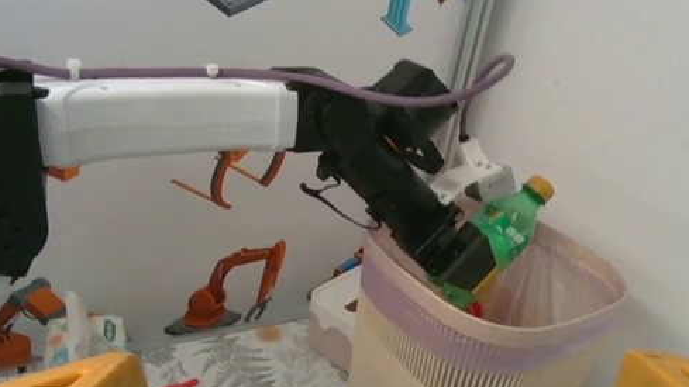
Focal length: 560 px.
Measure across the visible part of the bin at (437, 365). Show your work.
True size ≈ 24.5 cm
Opposite edges: (353, 357), (581, 381)
Size in the image = sqrt((581 - 353)^2 + (381 - 357)^2) = 229 px
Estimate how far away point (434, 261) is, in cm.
52.1
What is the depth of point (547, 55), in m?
0.880
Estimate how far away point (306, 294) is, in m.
1.001
